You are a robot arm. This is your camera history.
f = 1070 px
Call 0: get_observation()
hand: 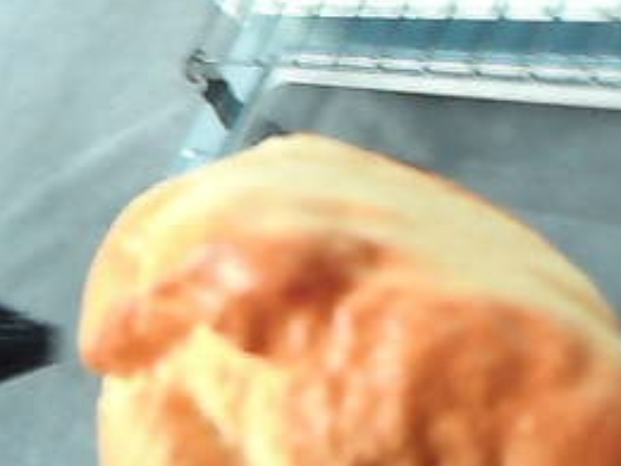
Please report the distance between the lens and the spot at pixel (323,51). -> 0.493 m.
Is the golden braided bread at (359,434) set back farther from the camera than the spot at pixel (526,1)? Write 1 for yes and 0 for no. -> 0
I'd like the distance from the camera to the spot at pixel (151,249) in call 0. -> 0.089 m.
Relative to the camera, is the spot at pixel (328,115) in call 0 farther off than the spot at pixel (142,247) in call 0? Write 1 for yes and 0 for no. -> 1
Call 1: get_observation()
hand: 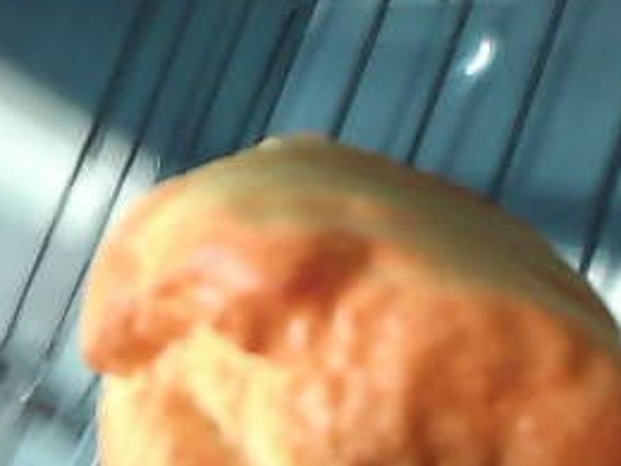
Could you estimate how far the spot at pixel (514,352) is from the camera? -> 0.082 m.
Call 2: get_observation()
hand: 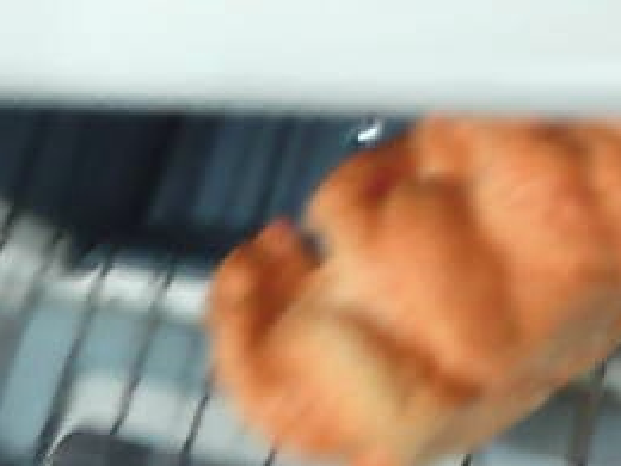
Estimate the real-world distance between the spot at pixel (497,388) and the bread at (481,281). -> 0.022 m.
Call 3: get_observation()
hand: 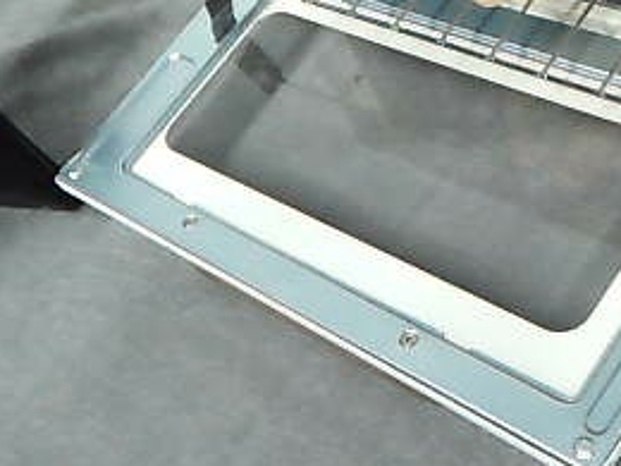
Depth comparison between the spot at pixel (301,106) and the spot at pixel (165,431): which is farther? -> The spot at pixel (301,106).
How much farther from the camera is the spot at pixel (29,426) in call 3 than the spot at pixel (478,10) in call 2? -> 0.389 m.
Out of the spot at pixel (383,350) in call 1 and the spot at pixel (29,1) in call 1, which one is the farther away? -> The spot at pixel (29,1) in call 1.
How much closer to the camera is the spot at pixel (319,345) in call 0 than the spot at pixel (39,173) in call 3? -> 0.454 m.
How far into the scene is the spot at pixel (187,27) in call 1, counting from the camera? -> 0.321 m.
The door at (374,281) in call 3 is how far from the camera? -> 0.412 m.
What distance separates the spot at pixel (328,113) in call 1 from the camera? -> 0.326 m.
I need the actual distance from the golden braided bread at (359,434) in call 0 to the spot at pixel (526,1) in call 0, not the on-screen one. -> 0.370 m.
